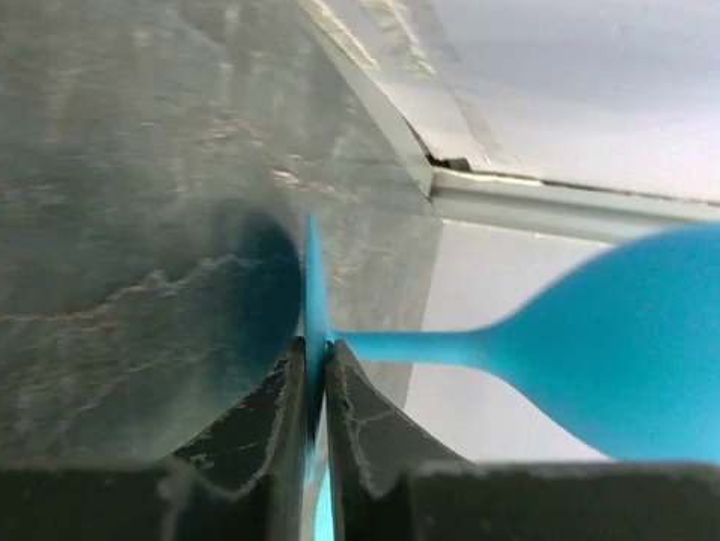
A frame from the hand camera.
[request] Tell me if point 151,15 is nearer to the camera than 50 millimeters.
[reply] Nope
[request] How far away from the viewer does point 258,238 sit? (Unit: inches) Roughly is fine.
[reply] 6 inches
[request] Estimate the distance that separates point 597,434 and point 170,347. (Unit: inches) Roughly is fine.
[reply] 5 inches
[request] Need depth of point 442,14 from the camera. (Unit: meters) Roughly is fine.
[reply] 0.19 meters
